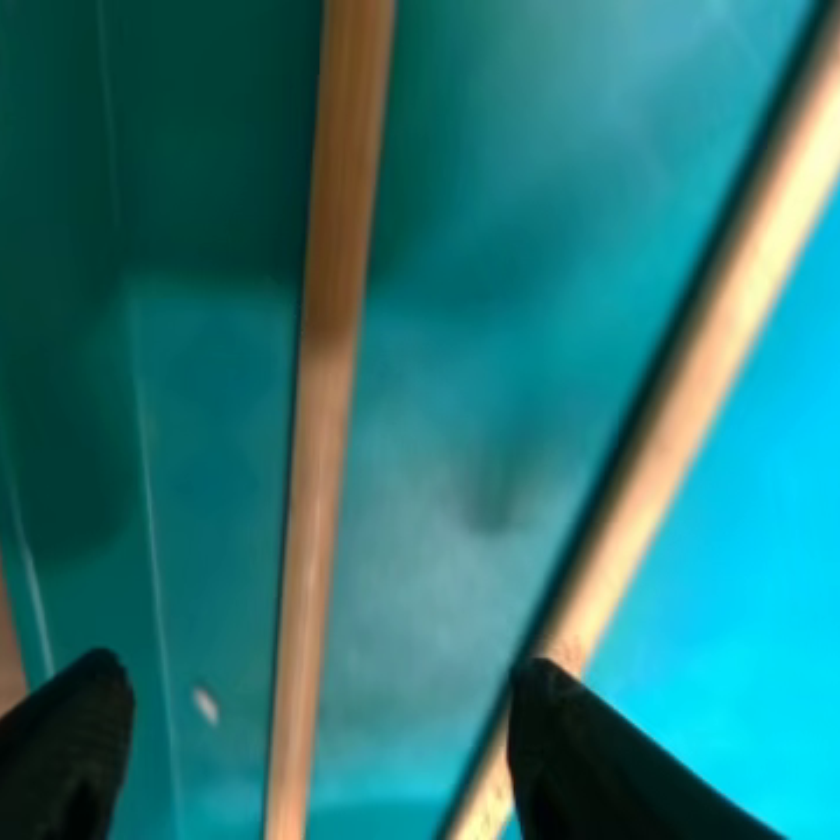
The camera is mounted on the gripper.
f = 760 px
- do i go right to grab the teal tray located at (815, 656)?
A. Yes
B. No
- A.
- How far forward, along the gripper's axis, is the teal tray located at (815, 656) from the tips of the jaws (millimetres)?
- 18 millimetres
